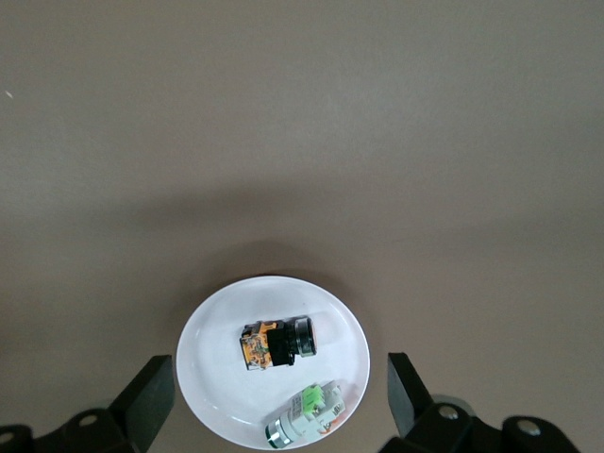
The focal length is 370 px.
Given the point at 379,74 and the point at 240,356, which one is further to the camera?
the point at 240,356

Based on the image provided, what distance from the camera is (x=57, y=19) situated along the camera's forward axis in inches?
11.84

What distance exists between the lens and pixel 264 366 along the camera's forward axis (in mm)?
336

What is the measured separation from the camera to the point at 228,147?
1.066 ft

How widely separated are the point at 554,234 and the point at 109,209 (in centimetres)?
42.0

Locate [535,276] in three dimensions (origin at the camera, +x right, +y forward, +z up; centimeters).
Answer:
(22.8, 35.6, -4.8)

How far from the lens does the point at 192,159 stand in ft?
1.070

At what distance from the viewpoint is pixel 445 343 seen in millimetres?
367

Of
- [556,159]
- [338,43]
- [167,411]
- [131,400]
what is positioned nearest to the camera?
[131,400]

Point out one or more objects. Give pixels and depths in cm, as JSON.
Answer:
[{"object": "switch", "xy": [276, 344], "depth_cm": 32.8}, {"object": "plate", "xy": [212, 378], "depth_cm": 36.6}]

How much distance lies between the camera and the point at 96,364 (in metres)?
0.363

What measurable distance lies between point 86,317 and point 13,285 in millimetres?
73

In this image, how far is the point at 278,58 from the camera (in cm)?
31.1

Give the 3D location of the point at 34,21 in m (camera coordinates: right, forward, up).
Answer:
(-0.223, 0.301, 0.171)

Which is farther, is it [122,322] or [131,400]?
[122,322]

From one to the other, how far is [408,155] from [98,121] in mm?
276

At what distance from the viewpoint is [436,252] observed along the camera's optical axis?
0.349m

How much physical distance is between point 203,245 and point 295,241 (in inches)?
3.41
